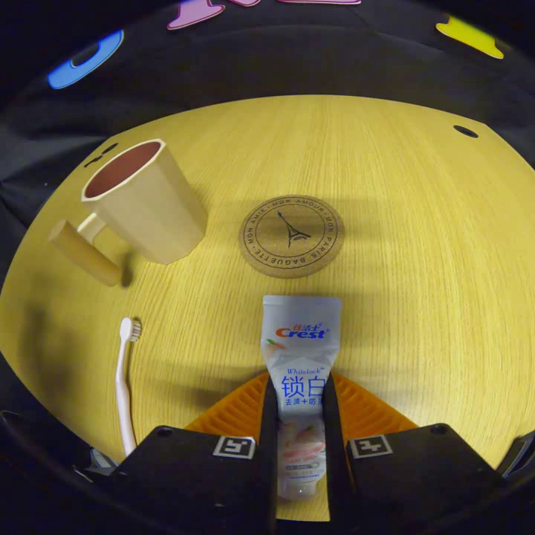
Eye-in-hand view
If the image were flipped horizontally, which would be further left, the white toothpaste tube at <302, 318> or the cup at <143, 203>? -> the white toothpaste tube
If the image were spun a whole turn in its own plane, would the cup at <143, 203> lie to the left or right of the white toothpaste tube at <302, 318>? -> left
